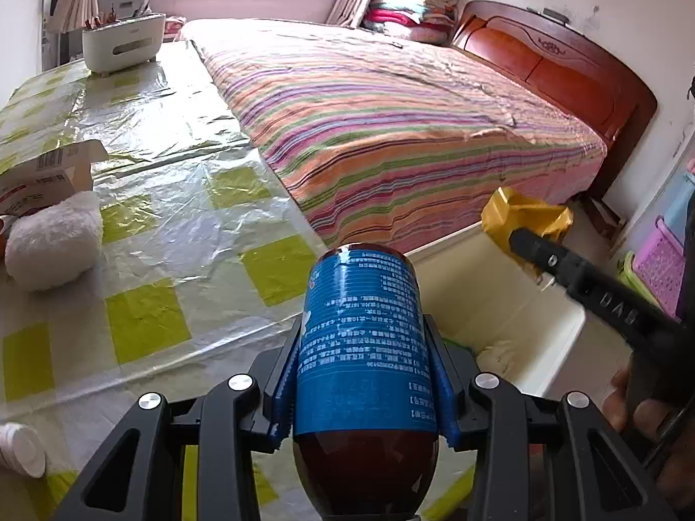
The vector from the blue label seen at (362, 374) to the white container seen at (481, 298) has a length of 34.1 centimetres.
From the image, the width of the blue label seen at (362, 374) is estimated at 3.9 centimetres.
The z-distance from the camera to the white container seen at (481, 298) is 38.1 centimetres.
